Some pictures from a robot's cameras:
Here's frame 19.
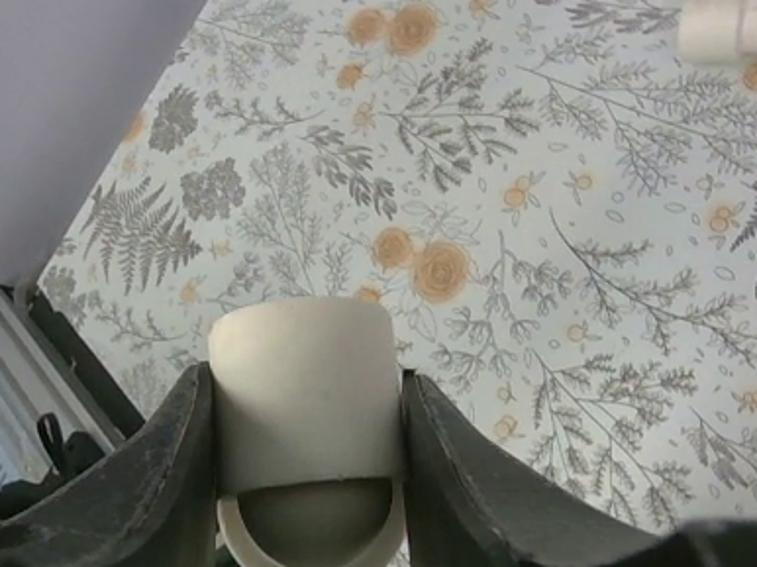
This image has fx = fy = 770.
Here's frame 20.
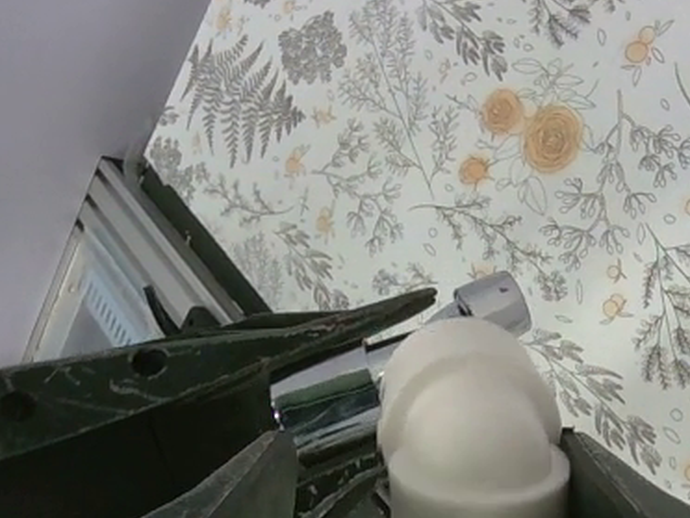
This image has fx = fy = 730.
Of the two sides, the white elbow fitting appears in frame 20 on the right.
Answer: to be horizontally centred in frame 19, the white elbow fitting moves left.
